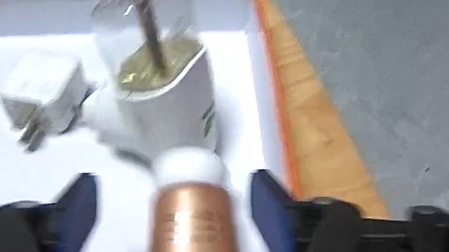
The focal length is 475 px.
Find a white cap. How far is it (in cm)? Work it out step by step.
Position in the image: (191, 167)
Opposite edges: (152, 168), (224, 166)
Size in the image = √((224 - 152)² + (168 - 166)²) = 72 px
Actual size ≈ 3.4 cm
Distance = focal length · actual size / size in the image = 475 · 3.4 / 72 = 22.4 cm
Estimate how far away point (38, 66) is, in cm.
26.9
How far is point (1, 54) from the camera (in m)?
0.324
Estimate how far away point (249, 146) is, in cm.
25.3
